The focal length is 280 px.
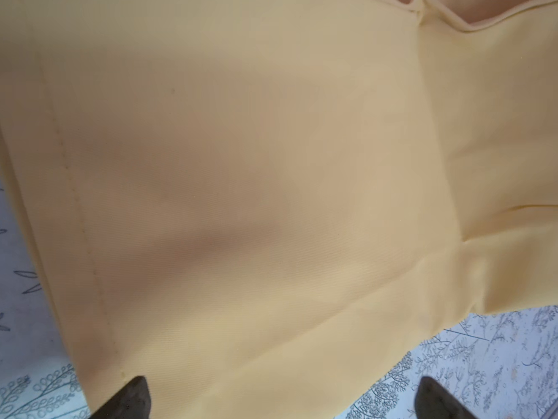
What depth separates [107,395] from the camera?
0.363 feet

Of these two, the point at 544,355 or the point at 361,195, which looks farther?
the point at 544,355

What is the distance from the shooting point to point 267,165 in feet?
0.442

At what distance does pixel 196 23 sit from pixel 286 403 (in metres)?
0.175

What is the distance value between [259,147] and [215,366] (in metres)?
0.096

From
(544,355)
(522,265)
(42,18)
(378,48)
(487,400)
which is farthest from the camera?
(544,355)

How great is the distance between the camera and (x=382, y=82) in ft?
0.535

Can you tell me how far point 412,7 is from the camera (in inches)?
6.53

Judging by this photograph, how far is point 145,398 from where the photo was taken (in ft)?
0.285

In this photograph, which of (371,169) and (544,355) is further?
(544,355)

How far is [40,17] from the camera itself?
0.326 feet

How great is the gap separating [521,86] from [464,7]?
55mm

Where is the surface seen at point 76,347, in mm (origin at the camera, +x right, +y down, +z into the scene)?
(-78, 50, 107)

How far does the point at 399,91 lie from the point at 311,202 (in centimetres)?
8.7

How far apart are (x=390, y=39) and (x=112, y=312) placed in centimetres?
18.7

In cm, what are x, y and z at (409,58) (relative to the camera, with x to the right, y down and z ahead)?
(7.8, -8.3, 17.4)

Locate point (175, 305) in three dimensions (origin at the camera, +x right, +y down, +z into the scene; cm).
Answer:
(-4.4, 3.8, 11.9)

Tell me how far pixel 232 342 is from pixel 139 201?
0.234 ft

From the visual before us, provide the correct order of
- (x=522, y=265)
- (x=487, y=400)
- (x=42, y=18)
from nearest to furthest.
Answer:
(x=42, y=18) → (x=522, y=265) → (x=487, y=400)

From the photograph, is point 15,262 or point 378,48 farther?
point 378,48

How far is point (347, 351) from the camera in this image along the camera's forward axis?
0.172m

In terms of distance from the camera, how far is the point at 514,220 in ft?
0.605

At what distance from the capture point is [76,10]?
103 millimetres
